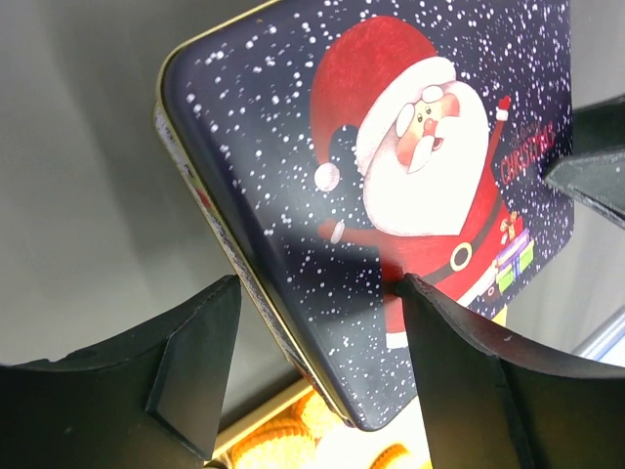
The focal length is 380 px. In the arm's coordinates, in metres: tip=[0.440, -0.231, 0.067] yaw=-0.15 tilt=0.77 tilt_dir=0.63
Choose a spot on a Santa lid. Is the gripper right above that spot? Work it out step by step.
Santa lid: pixel (378, 68)
Going straight down, the gripper lands at: (319, 284)
Error right in the image ≈ 0.007 m
Error up in the image ≈ 0.076 m
Image right, in the arm's axes = (cos(yaw), sin(yaw)) = (cos(-0.15), sin(-0.15)) = (0.989, -0.149)
Image up, in the arm's axes = (-sin(yaw), cos(yaw)) = (0.149, 0.989)
Move = error right × image right + error up × image up = 0.007 × (0.989, -0.149) + 0.076 × (0.149, 0.989) = (0.018, 0.074) m
New position = tip + move = (0.440, -0.231) + (0.018, 0.074) = (0.458, -0.157) m
Distance to move = √(0.018² + 0.074²) = 0.076 m
Lined up (within 0.02 m)? 0.076 ≥ 0.02, so no
